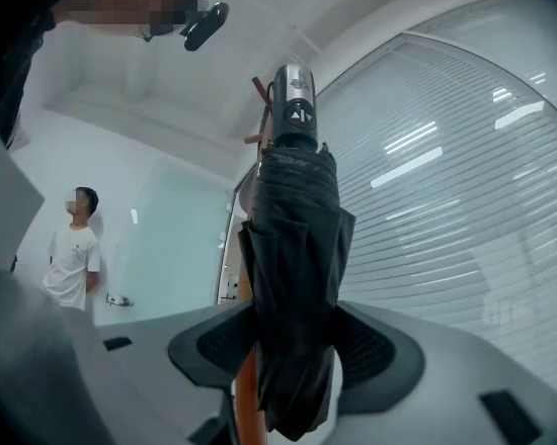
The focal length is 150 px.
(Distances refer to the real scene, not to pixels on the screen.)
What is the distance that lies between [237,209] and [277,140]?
1.700m

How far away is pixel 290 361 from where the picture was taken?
0.080m

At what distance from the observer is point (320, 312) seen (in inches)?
3.24

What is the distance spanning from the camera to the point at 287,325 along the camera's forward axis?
0.082 metres

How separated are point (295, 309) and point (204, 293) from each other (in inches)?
56.67

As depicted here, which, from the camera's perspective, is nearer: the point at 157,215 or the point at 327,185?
the point at 327,185

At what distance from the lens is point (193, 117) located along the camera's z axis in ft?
6.076

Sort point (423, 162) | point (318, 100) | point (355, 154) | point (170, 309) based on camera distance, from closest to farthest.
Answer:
point (423, 162)
point (355, 154)
point (318, 100)
point (170, 309)

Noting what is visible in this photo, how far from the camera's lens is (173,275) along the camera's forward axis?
111.4 centimetres

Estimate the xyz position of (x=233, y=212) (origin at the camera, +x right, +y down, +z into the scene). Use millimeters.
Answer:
(-502, -108, 1679)

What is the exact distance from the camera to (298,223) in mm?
80

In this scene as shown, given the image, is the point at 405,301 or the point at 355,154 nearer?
the point at 405,301

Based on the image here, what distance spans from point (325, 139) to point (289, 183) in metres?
0.702

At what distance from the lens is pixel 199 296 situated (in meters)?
1.179

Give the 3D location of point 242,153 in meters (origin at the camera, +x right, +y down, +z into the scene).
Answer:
(-0.513, -0.976, 2.050)

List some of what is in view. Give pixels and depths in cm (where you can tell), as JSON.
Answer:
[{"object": "white shirt", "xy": [72, 256]}, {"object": "folded umbrella", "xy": [295, 275], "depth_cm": 8.2}]

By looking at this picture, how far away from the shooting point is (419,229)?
253mm

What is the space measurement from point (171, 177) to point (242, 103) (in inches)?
49.77
